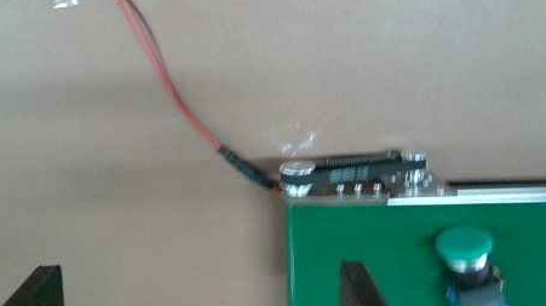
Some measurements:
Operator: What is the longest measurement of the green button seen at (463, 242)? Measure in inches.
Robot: Best guess, 1.6 inches.
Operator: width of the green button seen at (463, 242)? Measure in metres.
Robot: 0.026 metres
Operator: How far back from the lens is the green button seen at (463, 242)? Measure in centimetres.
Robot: About 35.6 centimetres from the camera.
